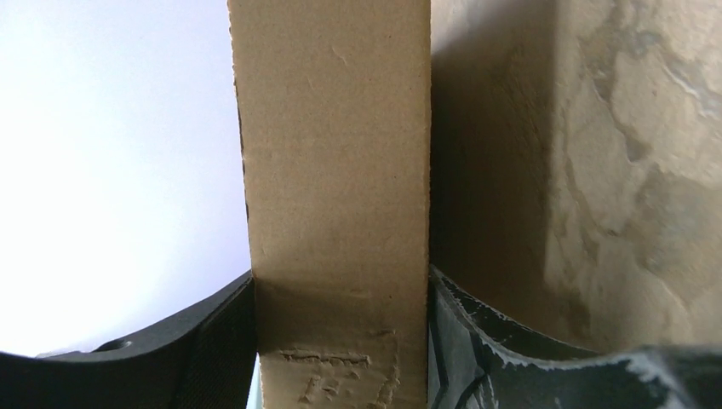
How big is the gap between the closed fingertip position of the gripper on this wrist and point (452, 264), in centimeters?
13.0

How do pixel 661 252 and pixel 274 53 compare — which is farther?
pixel 274 53

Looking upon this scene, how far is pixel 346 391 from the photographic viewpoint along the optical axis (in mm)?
123

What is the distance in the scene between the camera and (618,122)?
98 mm

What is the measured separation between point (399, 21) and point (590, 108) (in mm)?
63

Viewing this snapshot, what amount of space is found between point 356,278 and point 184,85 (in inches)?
22.98

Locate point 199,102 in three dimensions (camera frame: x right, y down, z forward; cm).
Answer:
(-26.8, -16.7, 58.9)

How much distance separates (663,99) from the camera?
3.31 inches

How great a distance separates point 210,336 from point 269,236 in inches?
1.46

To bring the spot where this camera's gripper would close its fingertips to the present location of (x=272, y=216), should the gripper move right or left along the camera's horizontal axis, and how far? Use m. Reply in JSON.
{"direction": "left", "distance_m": 0.022}

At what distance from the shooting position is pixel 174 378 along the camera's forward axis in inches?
2.82

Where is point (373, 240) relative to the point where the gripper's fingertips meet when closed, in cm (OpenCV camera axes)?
(1.0, -1.4, -3.4)

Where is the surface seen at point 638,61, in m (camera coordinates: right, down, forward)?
(0.068, -0.036, 0.091)

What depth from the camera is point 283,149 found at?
4.46 inches

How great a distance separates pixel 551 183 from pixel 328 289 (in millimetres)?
88

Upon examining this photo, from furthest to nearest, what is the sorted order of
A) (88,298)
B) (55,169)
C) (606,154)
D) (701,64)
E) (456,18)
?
(88,298)
(55,169)
(456,18)
(606,154)
(701,64)

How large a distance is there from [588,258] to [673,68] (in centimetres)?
5.6

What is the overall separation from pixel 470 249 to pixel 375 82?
143 mm

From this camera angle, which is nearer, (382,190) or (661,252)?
(661,252)

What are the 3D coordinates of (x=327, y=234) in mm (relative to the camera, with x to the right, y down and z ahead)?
(-12, 9, 115)

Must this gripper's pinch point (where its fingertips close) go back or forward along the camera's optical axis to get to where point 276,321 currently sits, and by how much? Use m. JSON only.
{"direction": "back", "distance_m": 0.028}

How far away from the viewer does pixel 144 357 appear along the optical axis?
0.062 m

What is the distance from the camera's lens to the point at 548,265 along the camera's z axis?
0.135 m

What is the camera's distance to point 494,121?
17.9 cm

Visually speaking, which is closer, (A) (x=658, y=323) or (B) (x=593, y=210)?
(A) (x=658, y=323)

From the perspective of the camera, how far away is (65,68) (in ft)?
1.770

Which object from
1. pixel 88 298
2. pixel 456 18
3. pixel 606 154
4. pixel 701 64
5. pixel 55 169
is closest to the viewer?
pixel 701 64
